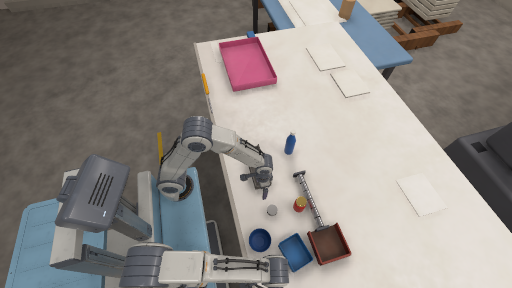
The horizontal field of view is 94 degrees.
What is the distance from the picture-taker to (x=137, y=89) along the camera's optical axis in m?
2.886

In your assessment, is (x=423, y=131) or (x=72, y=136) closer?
(x=423, y=131)

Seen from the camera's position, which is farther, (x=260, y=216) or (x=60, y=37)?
(x=60, y=37)

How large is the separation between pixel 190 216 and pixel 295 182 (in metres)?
0.636

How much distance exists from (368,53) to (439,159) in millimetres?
1105

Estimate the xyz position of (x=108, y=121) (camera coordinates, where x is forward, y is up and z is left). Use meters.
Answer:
(2.621, 0.246, 1.613)

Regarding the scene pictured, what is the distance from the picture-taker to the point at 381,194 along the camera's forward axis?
1339 mm

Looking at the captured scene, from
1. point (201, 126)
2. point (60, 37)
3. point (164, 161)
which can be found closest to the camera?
point (201, 126)

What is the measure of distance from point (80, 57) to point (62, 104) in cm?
83.9

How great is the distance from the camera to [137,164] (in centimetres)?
234.1

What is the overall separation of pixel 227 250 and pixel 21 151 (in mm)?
2312

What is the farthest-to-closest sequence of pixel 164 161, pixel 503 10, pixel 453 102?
1. pixel 503 10
2. pixel 453 102
3. pixel 164 161

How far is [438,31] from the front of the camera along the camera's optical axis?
11.388 ft

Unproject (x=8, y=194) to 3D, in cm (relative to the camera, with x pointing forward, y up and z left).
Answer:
(216.2, -45.6, 223.3)

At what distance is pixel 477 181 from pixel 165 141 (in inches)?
116.67

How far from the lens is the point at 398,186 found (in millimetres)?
1366

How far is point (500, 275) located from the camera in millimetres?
1129

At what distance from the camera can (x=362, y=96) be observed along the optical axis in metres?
1.743

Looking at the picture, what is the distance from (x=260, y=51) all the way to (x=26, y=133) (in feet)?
8.512

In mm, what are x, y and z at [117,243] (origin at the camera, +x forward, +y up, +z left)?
(1374, -570, 794)

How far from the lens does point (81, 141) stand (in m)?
2.477

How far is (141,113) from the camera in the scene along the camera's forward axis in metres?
2.687
